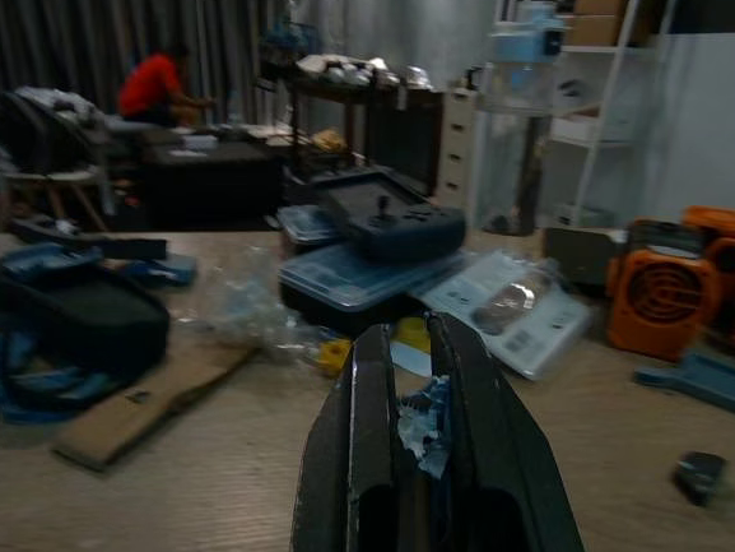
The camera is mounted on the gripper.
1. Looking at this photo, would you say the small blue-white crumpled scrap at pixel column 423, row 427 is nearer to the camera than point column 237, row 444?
yep
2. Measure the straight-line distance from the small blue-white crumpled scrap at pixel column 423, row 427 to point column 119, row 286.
38.8 centimeters
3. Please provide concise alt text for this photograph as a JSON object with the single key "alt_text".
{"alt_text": "Dark gripper jaws holding a crumpled blue-white scrap in front of a cluttered workspace, with a person in red seated in the background"}
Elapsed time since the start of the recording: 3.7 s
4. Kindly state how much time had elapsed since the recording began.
The elapsed time was 3.7 seconds.
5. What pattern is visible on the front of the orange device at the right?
Circular, ring-like grille slots
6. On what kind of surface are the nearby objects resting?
A light wood-toned tabletop
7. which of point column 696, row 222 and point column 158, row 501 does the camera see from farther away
point column 696, row 222
